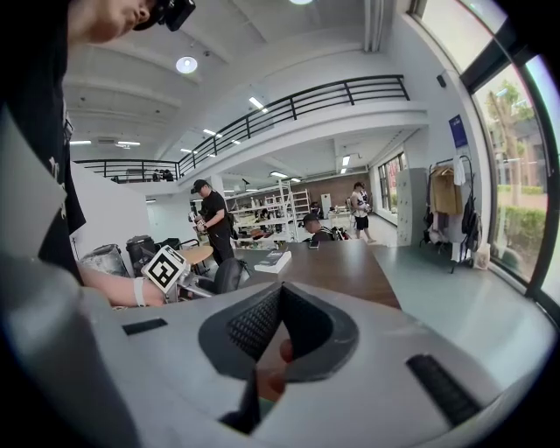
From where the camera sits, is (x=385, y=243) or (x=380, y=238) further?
(x=380, y=238)

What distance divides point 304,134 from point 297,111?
77.0cm

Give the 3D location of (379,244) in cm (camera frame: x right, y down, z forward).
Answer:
(252.6, 63.1, 295.8)

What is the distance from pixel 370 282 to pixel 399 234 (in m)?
3.50

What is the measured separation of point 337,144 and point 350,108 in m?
1.11

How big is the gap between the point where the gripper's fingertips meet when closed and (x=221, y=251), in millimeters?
2154

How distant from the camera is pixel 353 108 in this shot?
184.1cm

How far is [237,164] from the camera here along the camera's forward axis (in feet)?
10.34

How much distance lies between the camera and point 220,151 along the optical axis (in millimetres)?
3905

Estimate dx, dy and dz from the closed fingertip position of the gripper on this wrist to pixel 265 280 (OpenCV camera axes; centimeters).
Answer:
(-9.3, 31.0, 64.6)

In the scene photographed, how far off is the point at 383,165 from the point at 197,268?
691.9 centimetres

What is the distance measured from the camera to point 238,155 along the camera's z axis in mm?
3071

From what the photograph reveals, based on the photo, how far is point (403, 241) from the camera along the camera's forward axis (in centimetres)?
259.0

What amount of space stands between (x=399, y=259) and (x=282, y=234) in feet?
9.12

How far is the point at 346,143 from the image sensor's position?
3.25 metres

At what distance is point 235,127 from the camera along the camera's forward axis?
3284 mm

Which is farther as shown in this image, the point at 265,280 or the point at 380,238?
the point at 380,238

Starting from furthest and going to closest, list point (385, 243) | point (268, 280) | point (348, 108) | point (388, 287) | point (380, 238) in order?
point (380, 238) → point (385, 243) → point (348, 108) → point (268, 280) → point (388, 287)

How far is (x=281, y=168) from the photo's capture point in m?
4.51

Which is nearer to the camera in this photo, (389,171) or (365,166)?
(389,171)

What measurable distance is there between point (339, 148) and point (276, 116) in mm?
2055

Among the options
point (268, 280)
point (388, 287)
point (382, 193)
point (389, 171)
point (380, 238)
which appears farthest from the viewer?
point (382, 193)

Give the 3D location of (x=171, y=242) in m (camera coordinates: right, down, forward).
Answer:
(-2.529, 0.517, 2.500)

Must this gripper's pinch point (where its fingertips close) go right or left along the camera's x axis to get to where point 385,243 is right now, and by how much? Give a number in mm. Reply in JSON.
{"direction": "right", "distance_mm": 2761}

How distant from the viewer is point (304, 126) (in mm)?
2274

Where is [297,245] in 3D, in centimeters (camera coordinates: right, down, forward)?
(14.7, 24.6, 127.5)

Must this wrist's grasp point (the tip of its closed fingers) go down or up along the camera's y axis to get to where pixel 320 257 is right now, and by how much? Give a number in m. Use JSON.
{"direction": "down", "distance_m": 0.224}
